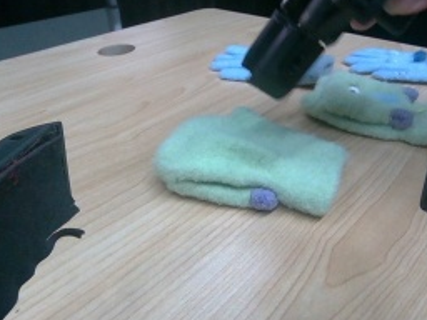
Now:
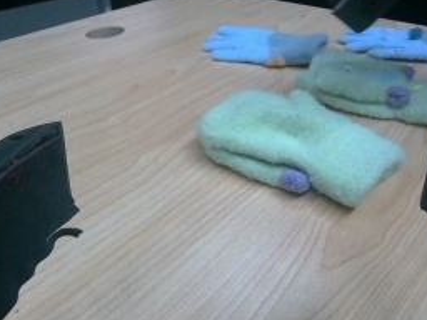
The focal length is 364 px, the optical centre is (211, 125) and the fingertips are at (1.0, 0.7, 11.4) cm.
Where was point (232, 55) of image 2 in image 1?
[240, 75]
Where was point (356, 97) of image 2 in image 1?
[360, 118]
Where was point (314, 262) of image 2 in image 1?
[318, 280]
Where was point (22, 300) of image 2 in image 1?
[34, 309]
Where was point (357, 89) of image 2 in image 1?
[361, 110]
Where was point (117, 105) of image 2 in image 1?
[127, 122]
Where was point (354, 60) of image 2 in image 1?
[359, 82]
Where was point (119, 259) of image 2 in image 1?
[128, 272]
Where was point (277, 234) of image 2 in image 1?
[282, 251]
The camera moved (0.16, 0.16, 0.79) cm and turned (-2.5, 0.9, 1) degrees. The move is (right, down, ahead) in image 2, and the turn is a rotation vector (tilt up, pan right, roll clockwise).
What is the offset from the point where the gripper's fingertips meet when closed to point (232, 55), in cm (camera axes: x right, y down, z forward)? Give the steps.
Match in image 1: (240, 75)
Lens distortion: small
Corrected for the turn = (240, 75) rotated by (2.5, -0.9, -1) degrees = (233, 58)
Parallax in y = 58 - 55 = 3 px, too small to triangulate
Depth by eye: about 36.6 cm
Right of the camera = (x - centre x) * depth / focal length = (232 - 211) * 36.6 / 364 = 2.1 cm
Down from the camera = (y - centre y) * depth / focal length = (55 - 125) * 36.6 / 364 = -7.0 cm
From the fingertips = (right, down, depth) - fingertips = (2.1, -7.0, 36.6) - (1.0, 0.7, 11.4) = (1.1, -7.7, 25.2) cm
Between the fingers? no
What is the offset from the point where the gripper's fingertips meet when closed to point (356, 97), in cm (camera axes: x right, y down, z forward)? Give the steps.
Match in image 1: (360, 118)
Lens distortion: small
Corrected for the turn = (360, 118) rotated by (2.5, -0.9, -1) degrees = (353, 100)
Parallax in x = 353 - 356 = -3 px, too small to triangulate
Depth by eye: about 26.5 cm
Right of the camera = (x - centre x) * depth / focal length = (356 - 211) * 26.5 / 364 = 10.6 cm
Down from the camera = (y - centre y) * depth / focal length = (97 - 125) * 26.5 / 364 = -2.0 cm
From the fingertips = (right, down, depth) - fingertips = (10.6, -2.0, 26.5) - (1.0, 0.7, 11.4) = (9.6, -2.7, 15.1) cm
Between the fingers? no
